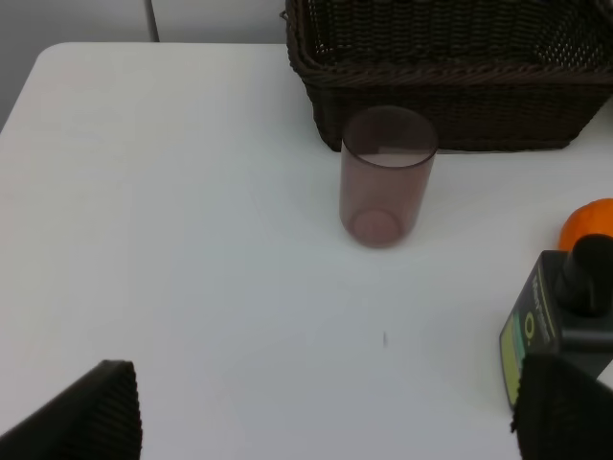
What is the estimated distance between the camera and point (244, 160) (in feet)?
1.752

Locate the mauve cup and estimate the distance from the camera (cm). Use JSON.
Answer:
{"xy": [385, 177], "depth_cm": 39.9}

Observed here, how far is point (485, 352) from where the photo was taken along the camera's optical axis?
41.4cm

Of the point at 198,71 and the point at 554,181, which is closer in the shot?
the point at 554,181

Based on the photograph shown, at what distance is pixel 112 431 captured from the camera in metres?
0.105

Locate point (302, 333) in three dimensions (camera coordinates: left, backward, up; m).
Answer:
(0.007, -0.419, -0.072)

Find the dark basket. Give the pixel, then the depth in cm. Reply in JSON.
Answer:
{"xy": [451, 68], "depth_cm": 46.0}

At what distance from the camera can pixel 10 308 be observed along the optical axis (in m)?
0.428

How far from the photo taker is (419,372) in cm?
40.2

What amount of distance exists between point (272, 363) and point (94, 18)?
46.1cm

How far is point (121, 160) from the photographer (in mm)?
529

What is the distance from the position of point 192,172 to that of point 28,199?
13.7cm

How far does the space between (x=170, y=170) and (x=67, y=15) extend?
0.262 metres

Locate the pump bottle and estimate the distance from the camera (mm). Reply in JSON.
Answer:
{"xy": [560, 325], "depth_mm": 305}

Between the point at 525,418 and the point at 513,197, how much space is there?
1.382ft

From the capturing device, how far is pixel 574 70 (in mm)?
462

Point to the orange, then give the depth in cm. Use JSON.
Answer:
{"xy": [592, 225], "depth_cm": 43.0}

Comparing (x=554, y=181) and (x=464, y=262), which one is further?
(x=554, y=181)

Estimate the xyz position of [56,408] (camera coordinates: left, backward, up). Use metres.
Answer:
(0.042, -0.096, -0.029)

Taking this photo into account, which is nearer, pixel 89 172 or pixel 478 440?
pixel 478 440

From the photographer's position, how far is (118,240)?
0.471 m
